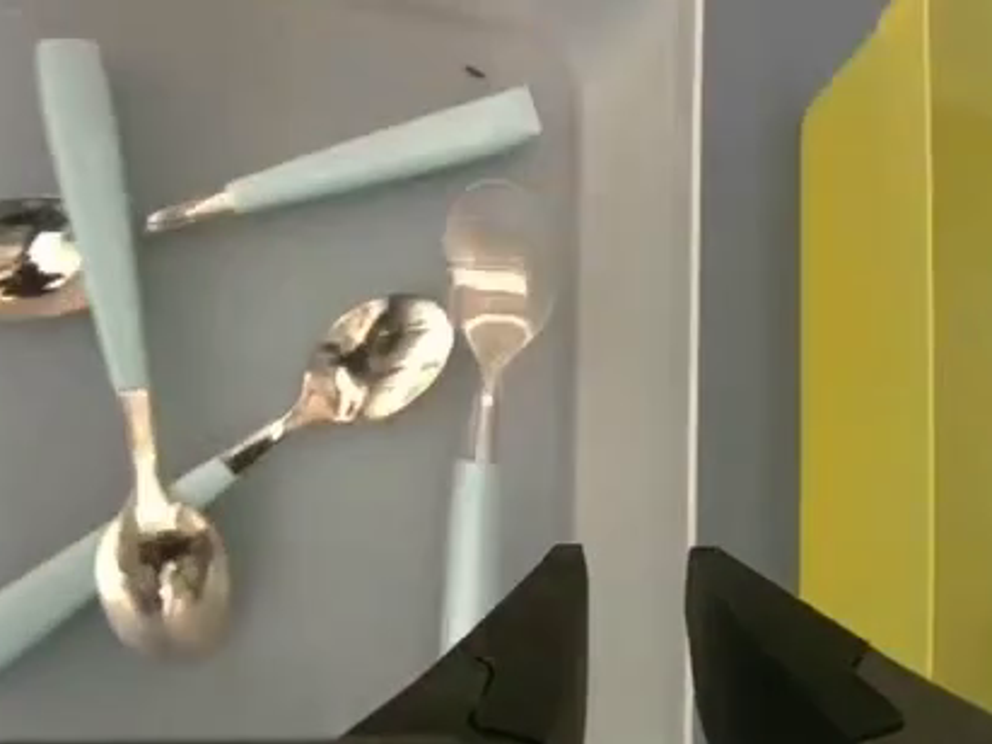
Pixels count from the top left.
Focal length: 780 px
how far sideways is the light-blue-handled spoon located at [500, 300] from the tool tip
Left by 0.031m

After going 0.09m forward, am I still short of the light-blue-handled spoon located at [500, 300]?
Yes

